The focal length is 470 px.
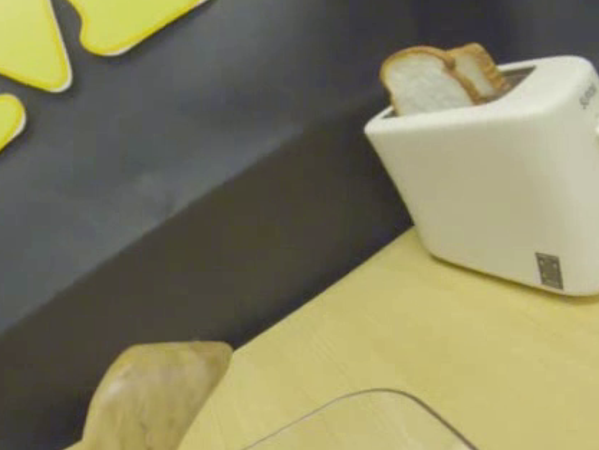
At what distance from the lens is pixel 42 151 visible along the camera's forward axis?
0.446 m

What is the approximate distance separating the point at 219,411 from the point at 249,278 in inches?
7.23

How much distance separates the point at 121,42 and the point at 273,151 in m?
0.205

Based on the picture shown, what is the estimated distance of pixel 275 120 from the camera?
1.650 ft

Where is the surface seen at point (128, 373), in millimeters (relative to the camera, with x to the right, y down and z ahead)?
(-37, 37, 96)

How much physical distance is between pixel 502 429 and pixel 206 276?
1.203ft

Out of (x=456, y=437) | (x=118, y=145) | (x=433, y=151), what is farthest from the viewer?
(x=118, y=145)

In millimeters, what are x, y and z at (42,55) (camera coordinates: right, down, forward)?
(-244, -220, 426)

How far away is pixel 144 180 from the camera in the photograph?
0.479 meters

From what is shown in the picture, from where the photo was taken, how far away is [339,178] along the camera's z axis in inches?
21.26

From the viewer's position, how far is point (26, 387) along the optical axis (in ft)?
1.611

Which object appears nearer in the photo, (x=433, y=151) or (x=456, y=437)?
(x=456, y=437)

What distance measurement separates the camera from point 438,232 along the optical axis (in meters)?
0.459

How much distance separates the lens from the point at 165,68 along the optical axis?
18.20 inches

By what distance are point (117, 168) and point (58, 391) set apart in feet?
1.083

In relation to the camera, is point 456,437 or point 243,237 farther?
point 243,237

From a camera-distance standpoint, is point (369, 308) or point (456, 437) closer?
point (456, 437)

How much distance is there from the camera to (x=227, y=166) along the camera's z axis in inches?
19.67

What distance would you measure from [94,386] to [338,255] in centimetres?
35.4

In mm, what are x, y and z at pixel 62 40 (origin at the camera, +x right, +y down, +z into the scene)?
(-222, -236, 429)

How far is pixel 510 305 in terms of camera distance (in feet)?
1.227

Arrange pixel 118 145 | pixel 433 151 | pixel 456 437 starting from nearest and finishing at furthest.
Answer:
pixel 456 437 < pixel 433 151 < pixel 118 145

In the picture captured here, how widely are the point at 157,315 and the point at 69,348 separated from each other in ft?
0.391
